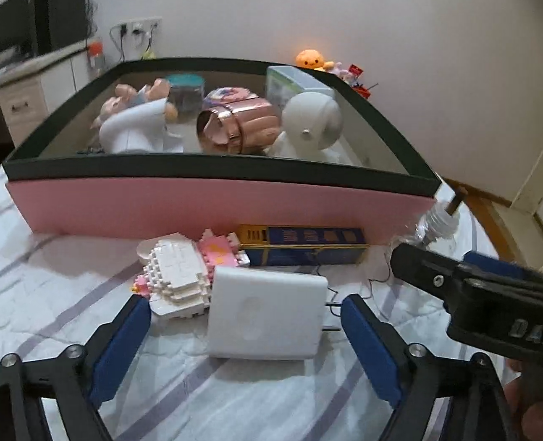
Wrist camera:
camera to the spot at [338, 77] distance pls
28.5 cm, roughly.
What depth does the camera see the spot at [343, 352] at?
About 11.8 cm from the camera.
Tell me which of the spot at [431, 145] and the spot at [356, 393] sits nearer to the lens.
It's the spot at [356, 393].
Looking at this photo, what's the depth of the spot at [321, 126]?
About 16.0 cm from the camera.
